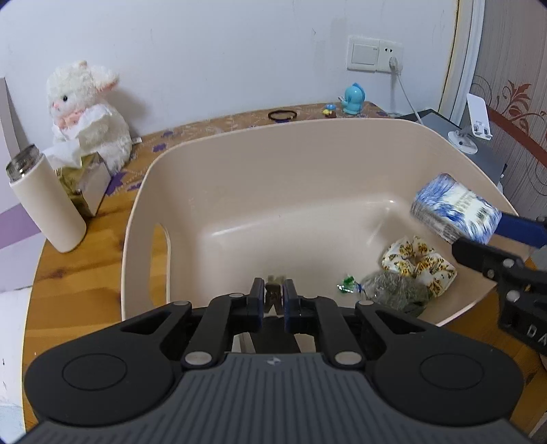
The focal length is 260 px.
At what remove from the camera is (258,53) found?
44.1cm

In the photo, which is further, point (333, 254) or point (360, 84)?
point (360, 84)

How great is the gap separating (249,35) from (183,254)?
17.33 inches

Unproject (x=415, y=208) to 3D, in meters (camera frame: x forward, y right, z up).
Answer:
(0.158, 0.099, 0.010)

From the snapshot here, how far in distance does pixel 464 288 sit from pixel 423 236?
87 millimetres

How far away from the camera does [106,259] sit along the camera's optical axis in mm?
271

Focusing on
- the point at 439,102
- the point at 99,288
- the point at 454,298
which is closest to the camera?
the point at 454,298

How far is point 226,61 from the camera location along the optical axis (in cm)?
43.6

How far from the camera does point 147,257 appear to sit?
15.9cm

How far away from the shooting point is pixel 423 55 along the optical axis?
1.692 ft

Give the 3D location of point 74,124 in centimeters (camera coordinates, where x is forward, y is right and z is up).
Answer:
(30.6, -33.5, 16.4)

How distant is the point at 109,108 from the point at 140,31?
162 millimetres

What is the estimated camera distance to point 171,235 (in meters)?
0.22

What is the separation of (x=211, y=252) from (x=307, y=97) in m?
0.45

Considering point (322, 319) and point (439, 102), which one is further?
point (439, 102)

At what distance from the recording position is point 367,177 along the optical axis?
29.3 centimetres

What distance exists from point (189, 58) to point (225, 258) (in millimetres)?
403

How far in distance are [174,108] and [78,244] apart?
33.9cm

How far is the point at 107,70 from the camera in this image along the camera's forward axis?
0.991ft

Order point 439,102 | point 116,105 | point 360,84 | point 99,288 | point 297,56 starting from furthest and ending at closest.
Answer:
point 439,102 > point 360,84 > point 297,56 > point 116,105 > point 99,288

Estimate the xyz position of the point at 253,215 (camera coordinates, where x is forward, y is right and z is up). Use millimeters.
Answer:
(294, -24, 8)

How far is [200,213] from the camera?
0.27 meters

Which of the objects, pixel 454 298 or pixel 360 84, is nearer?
pixel 454 298
